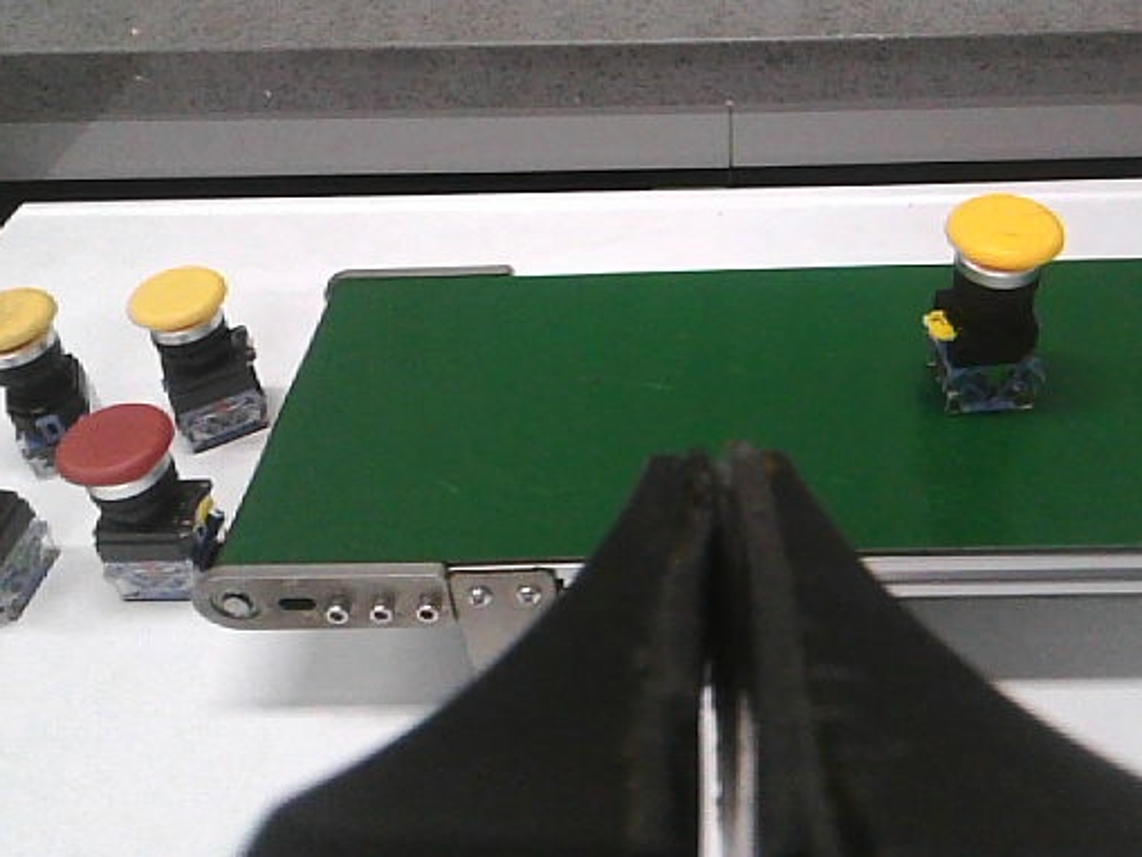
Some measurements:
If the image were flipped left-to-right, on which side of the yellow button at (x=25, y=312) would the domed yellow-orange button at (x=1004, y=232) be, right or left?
left
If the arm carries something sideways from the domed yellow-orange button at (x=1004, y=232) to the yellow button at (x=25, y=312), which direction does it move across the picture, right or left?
left
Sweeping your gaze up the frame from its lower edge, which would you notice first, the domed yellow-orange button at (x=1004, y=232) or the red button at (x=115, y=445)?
the red button
